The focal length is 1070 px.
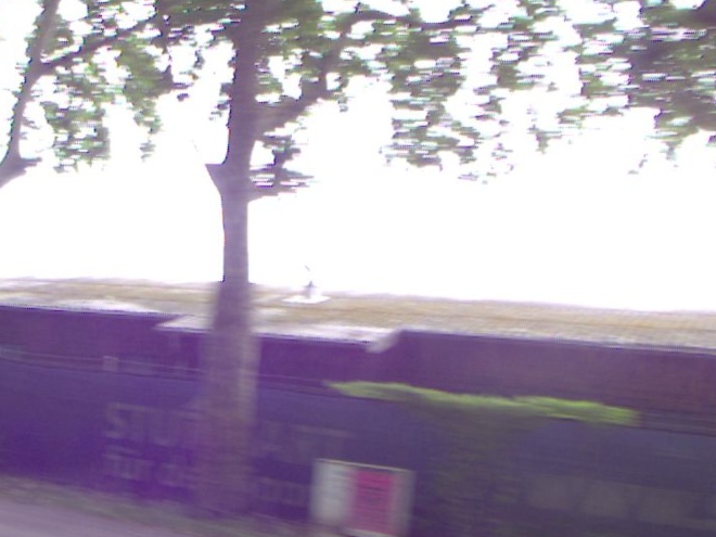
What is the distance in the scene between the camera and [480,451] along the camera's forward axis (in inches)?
587

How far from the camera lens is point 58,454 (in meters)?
17.5

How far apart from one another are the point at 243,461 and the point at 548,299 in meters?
11.2

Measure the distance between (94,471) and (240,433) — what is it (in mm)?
3590

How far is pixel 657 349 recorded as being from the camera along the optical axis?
19030 millimetres

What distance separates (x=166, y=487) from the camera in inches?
658

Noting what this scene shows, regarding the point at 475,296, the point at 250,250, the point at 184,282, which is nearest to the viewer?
the point at 250,250

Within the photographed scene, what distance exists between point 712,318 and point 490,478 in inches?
345

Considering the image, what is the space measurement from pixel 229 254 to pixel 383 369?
6.10m

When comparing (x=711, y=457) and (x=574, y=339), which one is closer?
(x=711, y=457)

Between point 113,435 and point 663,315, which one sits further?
point 663,315

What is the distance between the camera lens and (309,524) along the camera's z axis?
51.7 feet

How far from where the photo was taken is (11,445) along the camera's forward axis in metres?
17.8

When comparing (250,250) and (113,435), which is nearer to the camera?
(250,250)

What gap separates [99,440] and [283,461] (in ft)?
11.0

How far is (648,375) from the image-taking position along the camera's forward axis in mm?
19411

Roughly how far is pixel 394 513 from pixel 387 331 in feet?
22.3

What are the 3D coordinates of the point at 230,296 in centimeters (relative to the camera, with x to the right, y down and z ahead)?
(-179, 37, 1509)

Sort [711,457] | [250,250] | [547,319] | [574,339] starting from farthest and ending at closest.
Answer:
[547,319], [574,339], [250,250], [711,457]

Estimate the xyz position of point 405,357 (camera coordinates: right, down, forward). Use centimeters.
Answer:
(85, 165, 2094)

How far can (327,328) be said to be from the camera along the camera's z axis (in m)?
20.8

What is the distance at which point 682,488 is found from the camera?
14165 mm

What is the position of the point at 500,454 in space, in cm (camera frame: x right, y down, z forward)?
(189, 242, 1485)
